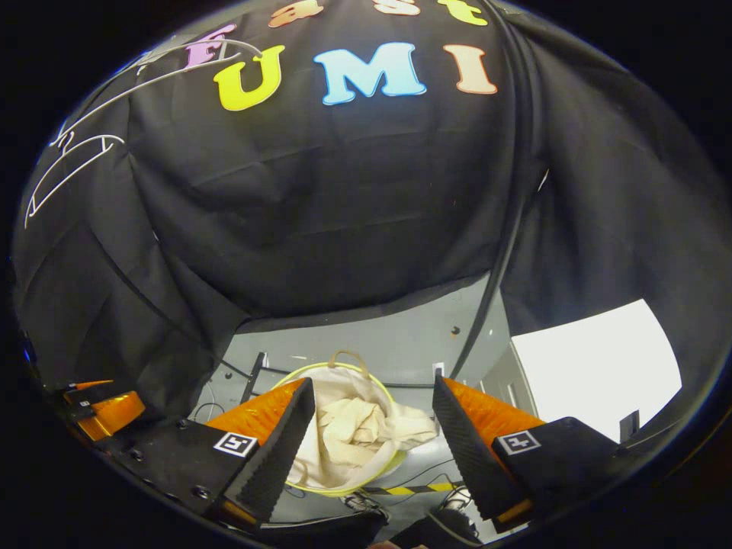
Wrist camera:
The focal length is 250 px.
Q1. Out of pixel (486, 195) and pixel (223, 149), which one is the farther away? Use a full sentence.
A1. Of pixel (486, 195) and pixel (223, 149), the camera is farther from pixel (486, 195).

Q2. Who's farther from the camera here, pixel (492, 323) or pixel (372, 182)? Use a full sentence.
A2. Of the two, pixel (492, 323) and pixel (372, 182), the farther is pixel (492, 323).

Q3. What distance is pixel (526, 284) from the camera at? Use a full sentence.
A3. From the look of it, pixel (526, 284) is 99.1 centimeters from the camera.

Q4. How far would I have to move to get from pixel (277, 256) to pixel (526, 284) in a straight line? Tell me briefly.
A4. Straight-line distance, pixel (277, 256) to pixel (526, 284): 115.3 centimeters.

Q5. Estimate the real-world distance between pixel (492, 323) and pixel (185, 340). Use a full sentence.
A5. The straight-line distance between pixel (492, 323) and pixel (185, 340) is 163.4 centimeters.

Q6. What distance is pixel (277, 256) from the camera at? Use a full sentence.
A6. Measured from the camera, pixel (277, 256) is 97.1 centimeters away.

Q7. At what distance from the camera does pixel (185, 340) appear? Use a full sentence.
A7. The distance from the camera to pixel (185, 340) is 103.2 centimeters.

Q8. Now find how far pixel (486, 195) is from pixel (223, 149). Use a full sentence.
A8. The distance of pixel (223, 149) from pixel (486, 195) is about 101.7 centimeters.

